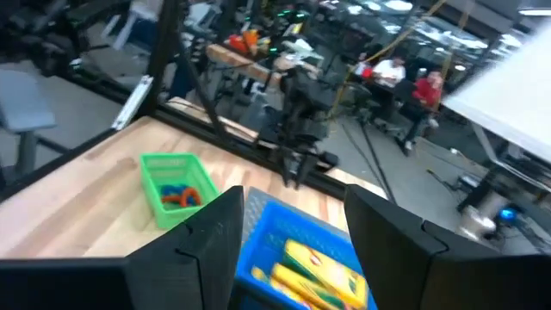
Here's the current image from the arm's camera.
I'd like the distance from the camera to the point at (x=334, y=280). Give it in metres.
0.29 m

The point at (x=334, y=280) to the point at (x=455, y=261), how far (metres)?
0.26 m

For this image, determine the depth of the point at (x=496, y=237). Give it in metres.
3.03 m

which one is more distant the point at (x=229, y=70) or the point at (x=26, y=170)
the point at (x=229, y=70)

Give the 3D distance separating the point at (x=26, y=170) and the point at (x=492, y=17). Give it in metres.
5.27 m

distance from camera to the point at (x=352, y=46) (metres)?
4.45 m

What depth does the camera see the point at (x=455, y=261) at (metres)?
0.06 m

